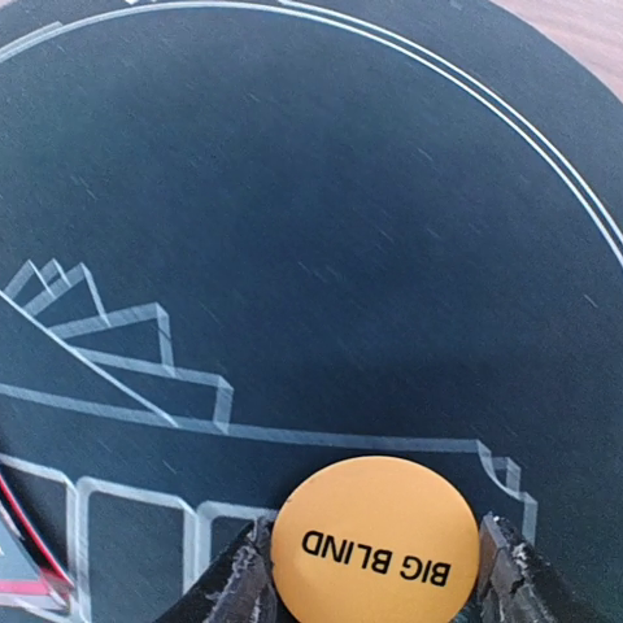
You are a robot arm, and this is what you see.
**Question:** If I want the fingers aimed exactly at the orange disc at x=377, y=537, how do I shift them without going forward? Reply in plain English.
**Answer:** 0.0 centimeters left and 0.6 centimeters up.

